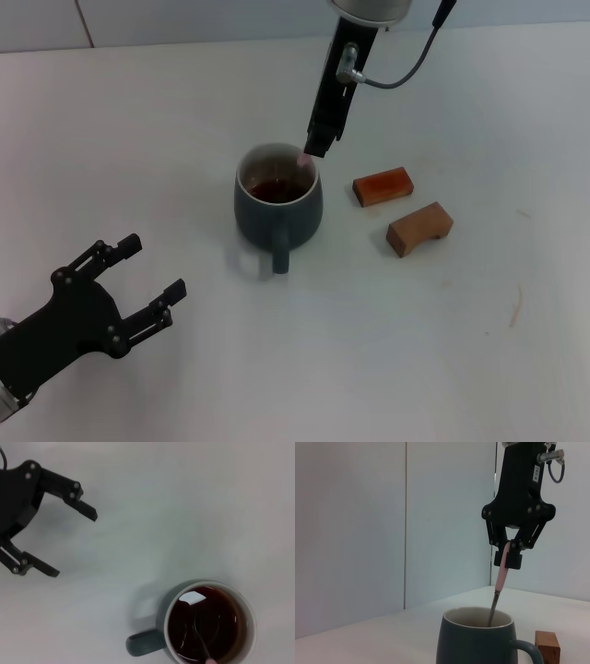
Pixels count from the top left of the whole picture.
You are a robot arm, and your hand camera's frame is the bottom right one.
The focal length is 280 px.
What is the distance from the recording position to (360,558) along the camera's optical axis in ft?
1.809

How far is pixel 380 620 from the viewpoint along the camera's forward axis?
1.921 feet

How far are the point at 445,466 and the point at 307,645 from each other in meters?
0.522

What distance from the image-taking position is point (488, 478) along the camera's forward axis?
91.6 centimetres

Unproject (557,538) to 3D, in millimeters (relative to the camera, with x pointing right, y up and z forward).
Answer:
(356, 49, 855)

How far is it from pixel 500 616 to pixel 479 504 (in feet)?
1.999

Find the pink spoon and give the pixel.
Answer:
(501, 581)

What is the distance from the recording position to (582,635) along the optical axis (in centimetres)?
52.9

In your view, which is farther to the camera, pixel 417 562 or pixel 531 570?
pixel 531 570

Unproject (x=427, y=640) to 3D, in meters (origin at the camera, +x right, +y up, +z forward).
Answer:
(-0.020, -0.149, 0.483)

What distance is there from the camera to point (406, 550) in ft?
2.125

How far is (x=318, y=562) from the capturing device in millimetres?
486

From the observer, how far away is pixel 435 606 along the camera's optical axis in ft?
2.296

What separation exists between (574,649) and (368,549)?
41.1 centimetres

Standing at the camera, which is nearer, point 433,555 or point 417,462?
point 417,462

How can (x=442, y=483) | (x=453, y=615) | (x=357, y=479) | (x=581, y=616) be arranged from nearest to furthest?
(x=453, y=615) → (x=357, y=479) → (x=581, y=616) → (x=442, y=483)

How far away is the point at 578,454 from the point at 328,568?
73.5 centimetres

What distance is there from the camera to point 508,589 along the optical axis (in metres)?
0.934
